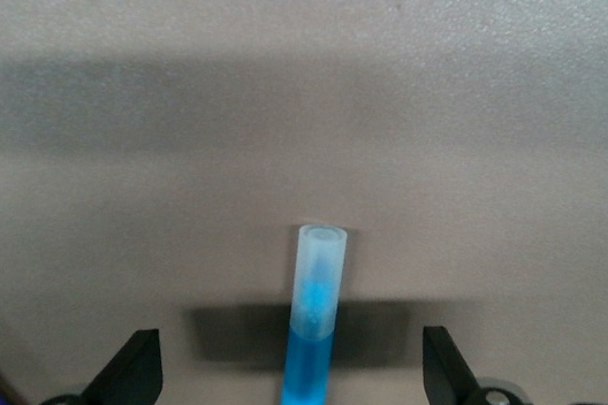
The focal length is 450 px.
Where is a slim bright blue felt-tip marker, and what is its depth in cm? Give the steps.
Location: (320, 258)
Edge pixels: (289, 334), (332, 339)
Apparent size = √((332 − 289)² + (339 − 334)²) = 43 px
Actual size ≈ 1.4 cm
Depth = focal length × actual size / apparent size = 450 × 1.4 / 43 = 14.7 cm
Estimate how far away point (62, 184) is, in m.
0.15
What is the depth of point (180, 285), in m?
0.15
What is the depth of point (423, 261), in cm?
15.0
